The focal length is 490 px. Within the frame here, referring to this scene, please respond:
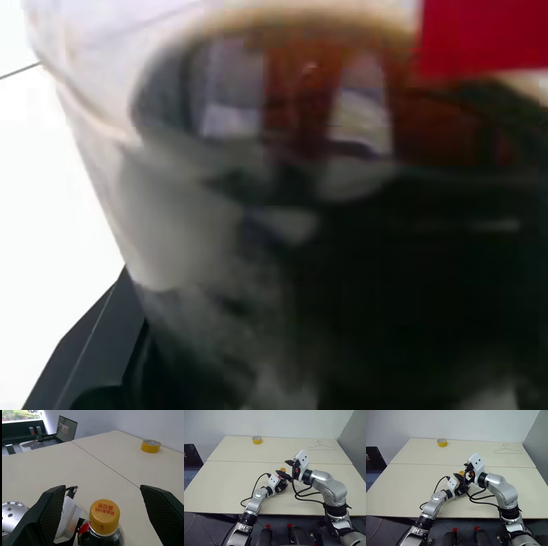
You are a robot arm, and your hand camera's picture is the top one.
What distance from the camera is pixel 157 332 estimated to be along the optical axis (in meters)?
0.07

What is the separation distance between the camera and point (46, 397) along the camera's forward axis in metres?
0.06

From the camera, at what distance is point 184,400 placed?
0.242 feet

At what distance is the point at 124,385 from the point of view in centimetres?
6.3

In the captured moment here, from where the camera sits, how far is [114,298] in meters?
0.07
